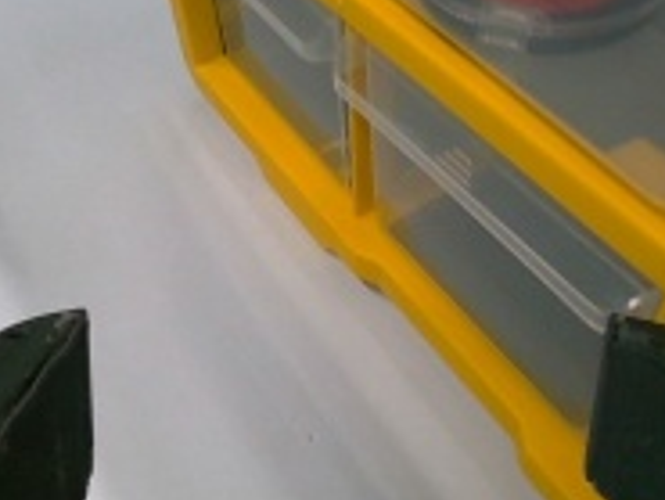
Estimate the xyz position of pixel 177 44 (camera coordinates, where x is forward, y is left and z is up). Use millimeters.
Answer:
(415, 83, 108)

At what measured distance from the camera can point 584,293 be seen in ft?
0.60

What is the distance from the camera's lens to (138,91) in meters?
0.39

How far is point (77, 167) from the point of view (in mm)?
359

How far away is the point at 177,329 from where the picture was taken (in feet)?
0.97

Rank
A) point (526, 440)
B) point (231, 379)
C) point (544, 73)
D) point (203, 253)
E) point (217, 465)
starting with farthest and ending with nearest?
1. point (203, 253)
2. point (231, 379)
3. point (217, 465)
4. point (526, 440)
5. point (544, 73)

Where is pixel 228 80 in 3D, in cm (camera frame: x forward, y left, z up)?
(35.6, 4.8, 7.6)

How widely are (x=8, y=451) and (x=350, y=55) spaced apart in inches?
7.29

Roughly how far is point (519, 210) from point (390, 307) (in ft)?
0.36

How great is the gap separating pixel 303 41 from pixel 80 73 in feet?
0.66

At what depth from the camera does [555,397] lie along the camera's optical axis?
0.24 meters

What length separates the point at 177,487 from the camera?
9.98 inches

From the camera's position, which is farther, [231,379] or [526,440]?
[231,379]

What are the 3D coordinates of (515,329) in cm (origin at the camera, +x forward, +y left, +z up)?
(24.0, -5.5, -2.4)

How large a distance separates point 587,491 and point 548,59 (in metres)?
0.12

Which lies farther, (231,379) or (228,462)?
(231,379)

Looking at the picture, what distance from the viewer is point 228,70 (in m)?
0.36

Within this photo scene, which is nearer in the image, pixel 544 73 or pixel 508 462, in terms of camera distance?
pixel 544 73

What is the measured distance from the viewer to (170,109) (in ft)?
1.25

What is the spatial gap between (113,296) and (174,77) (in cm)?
14.0

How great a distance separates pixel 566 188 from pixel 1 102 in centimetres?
31.7

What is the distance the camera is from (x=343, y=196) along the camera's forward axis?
305 mm

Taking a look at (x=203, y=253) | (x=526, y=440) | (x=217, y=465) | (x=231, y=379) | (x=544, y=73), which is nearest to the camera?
(x=544, y=73)
